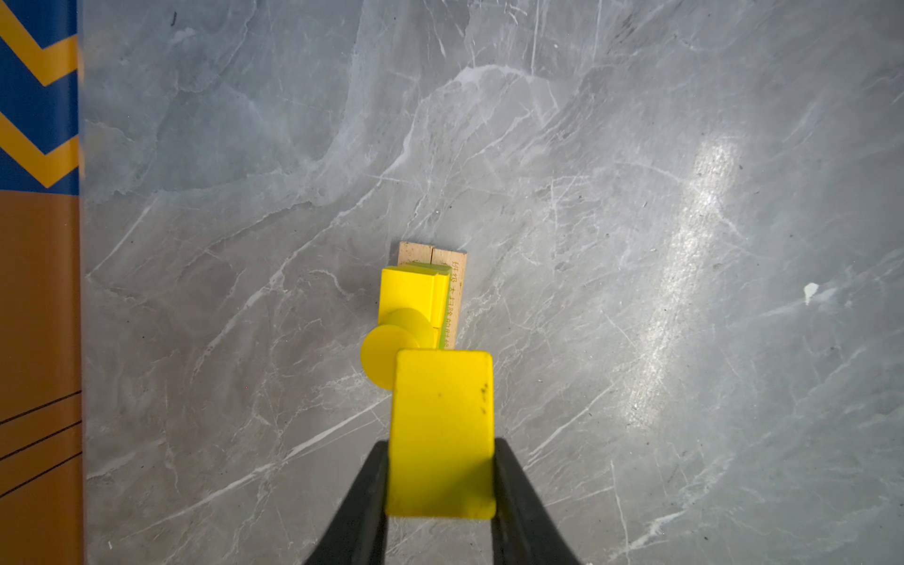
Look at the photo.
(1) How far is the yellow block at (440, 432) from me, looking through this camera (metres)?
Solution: 0.09
